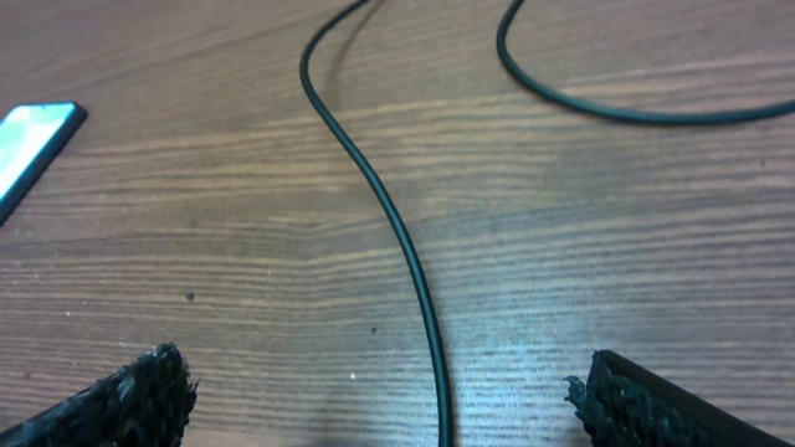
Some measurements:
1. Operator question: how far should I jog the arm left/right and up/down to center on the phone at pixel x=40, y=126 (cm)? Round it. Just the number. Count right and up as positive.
[-26, +1]
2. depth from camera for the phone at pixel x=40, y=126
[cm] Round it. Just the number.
29
